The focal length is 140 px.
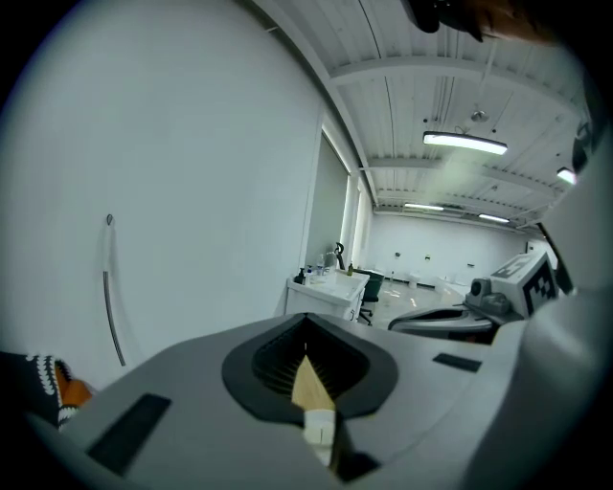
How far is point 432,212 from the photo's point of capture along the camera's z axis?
370.8 cm

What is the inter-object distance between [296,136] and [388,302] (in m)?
3.310

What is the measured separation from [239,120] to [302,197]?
2.232 ft

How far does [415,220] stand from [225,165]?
5371 millimetres

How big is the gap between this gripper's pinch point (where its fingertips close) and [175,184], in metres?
0.661

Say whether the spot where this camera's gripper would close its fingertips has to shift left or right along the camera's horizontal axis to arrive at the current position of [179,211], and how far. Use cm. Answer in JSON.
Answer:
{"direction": "left", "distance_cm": 49.6}

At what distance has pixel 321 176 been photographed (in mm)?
1615

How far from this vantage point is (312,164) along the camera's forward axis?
1188 millimetres

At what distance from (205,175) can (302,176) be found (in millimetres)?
740

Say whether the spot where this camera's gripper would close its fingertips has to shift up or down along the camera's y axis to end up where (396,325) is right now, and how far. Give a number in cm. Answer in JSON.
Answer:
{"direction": "down", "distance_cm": 3.8}

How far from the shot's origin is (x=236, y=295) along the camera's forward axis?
2.325ft

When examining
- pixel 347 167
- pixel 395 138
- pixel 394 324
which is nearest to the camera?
pixel 394 324

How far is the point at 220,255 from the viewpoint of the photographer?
2.054ft

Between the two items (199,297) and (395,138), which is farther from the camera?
(395,138)

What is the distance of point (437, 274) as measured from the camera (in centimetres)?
373.9

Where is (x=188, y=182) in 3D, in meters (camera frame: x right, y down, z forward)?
(-0.468, -0.256, 0.463)

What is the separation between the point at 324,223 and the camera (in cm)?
178.8

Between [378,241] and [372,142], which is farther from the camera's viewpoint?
[378,241]

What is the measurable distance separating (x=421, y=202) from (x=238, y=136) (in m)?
4.969

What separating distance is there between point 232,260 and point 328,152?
1783 mm

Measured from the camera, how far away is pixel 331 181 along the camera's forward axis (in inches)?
74.13

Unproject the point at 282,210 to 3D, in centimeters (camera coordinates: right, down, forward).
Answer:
(-15.2, -23.9, 94.5)

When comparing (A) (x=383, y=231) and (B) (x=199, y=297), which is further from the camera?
(A) (x=383, y=231)

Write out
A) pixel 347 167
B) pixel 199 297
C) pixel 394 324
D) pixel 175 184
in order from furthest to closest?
pixel 347 167
pixel 199 297
pixel 175 184
pixel 394 324

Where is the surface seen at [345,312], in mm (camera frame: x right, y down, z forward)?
(291, 483, 974)

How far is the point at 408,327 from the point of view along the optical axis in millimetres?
126

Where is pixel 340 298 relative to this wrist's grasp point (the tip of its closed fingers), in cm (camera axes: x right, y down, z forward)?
(24.6, 32.1, 87.7)
